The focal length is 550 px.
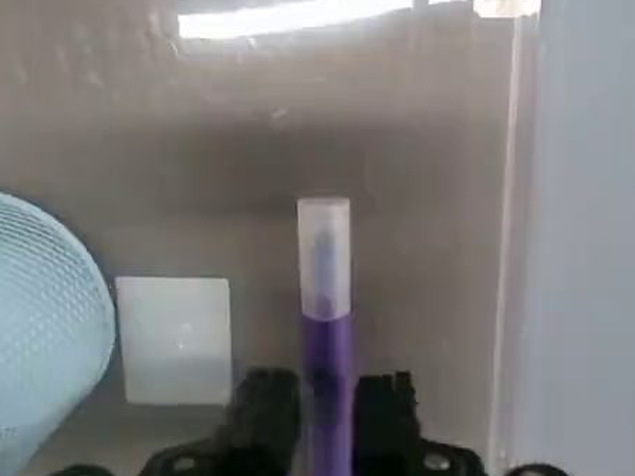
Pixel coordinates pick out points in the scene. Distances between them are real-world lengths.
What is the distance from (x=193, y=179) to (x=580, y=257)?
128 mm

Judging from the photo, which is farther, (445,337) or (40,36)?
(445,337)

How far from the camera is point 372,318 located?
18.3 centimetres

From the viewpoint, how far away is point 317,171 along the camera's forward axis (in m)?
0.170

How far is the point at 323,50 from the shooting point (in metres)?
0.161

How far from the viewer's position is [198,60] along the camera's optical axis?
162 mm

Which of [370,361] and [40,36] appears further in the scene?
[370,361]

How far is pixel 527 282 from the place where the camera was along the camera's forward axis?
0.179 meters

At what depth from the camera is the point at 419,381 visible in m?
0.189

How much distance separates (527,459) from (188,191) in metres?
0.153

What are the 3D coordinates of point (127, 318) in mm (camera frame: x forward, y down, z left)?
(183, 26, 61)

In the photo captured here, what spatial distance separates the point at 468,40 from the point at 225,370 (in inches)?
5.15

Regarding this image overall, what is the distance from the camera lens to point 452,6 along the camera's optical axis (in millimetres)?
156

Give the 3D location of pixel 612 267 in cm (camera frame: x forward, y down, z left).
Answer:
(17.7, 1.0, -9.9)

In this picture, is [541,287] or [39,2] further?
[541,287]

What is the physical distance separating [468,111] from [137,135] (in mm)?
100

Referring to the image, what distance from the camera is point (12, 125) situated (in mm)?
168

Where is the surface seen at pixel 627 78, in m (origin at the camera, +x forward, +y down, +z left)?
(0.161, -0.049, -0.096)

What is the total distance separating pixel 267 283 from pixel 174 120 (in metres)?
0.058

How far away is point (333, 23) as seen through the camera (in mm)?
158

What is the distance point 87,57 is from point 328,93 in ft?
0.230
